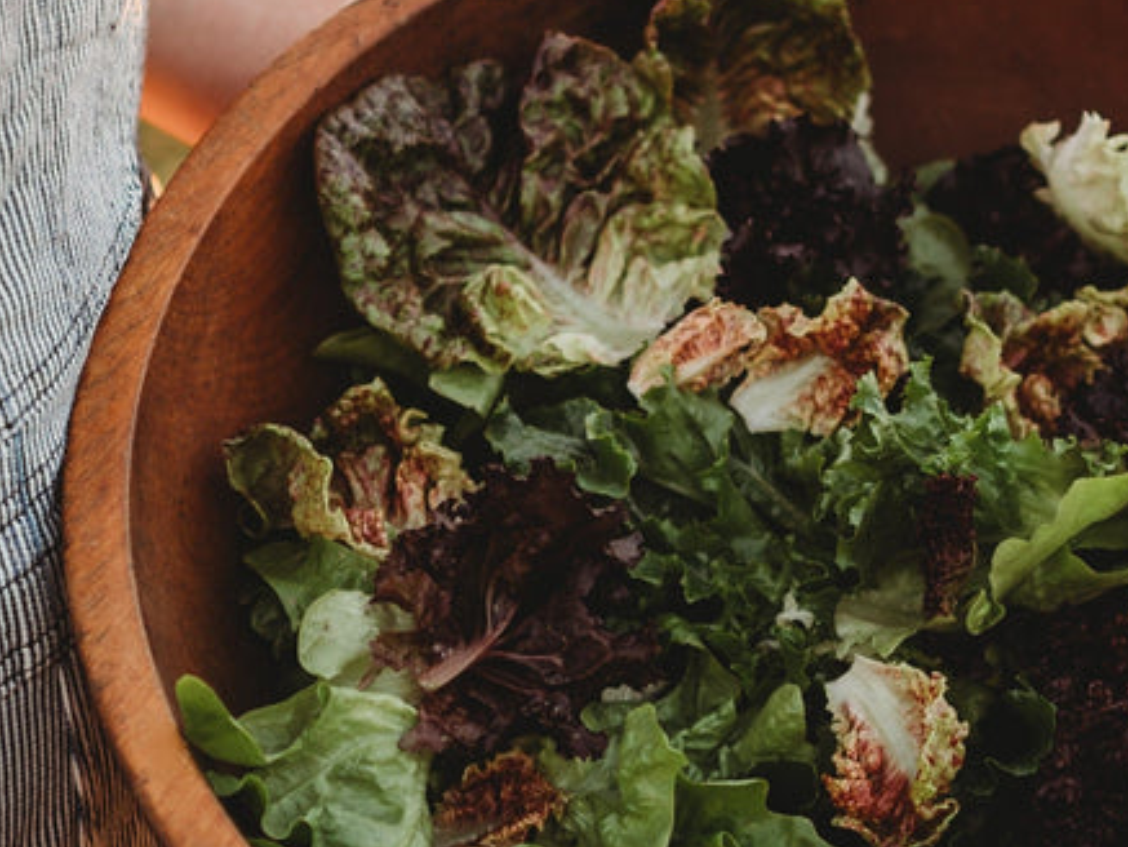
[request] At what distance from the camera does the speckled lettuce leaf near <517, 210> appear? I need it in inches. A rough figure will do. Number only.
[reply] 27
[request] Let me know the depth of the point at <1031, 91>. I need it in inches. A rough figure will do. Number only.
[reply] 28
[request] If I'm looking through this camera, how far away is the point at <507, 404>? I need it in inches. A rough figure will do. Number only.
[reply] 26
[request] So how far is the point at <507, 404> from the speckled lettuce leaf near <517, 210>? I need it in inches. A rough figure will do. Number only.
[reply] 2
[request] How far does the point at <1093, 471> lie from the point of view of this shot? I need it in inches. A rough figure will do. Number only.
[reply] 25
